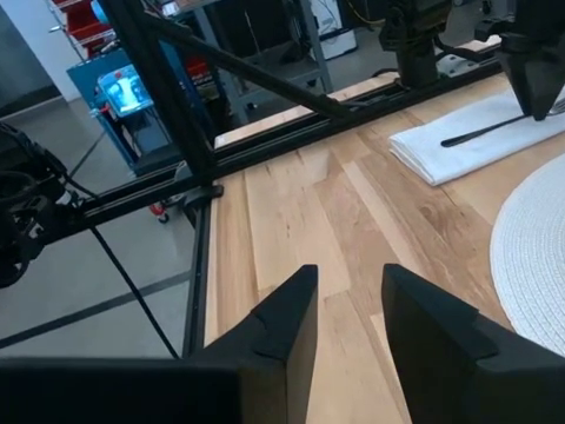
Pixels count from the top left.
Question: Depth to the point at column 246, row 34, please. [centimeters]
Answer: 314.6 centimeters, roughly.

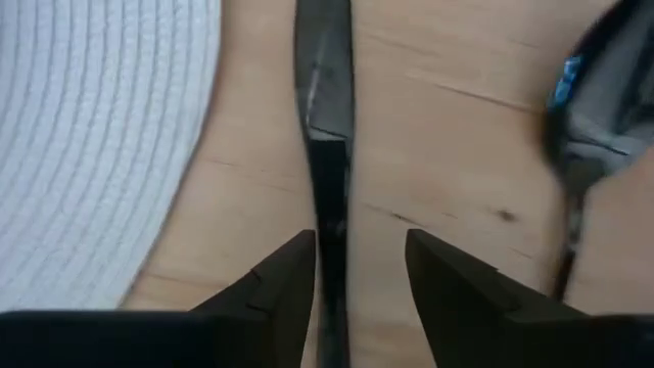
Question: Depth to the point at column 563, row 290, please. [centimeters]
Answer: 12.9 centimeters, roughly.

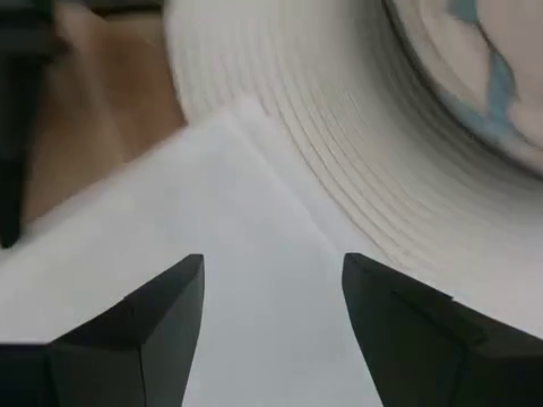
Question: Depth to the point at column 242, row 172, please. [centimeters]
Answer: 15.3 centimeters, roughly.

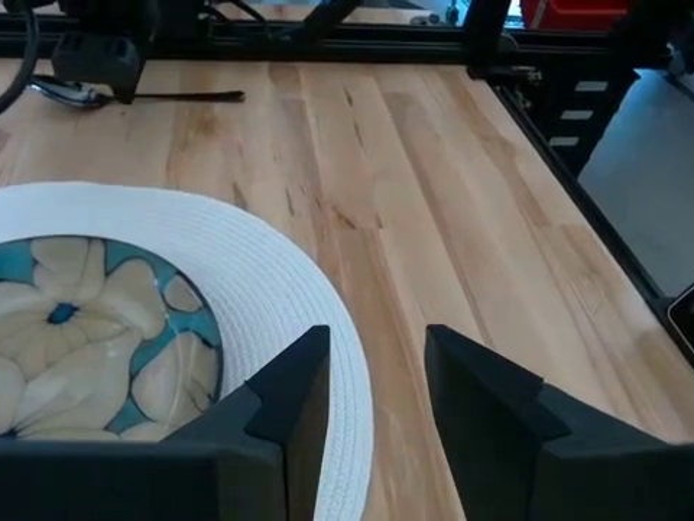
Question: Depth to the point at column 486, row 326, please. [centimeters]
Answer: 32.7 centimeters, roughly.

